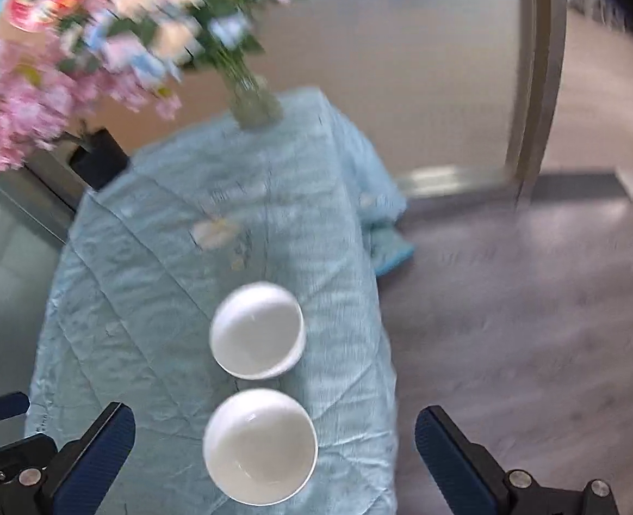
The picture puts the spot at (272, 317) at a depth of 365 mm.
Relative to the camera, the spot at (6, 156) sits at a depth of 414 mm.
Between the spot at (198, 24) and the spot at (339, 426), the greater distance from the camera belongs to the spot at (198, 24).
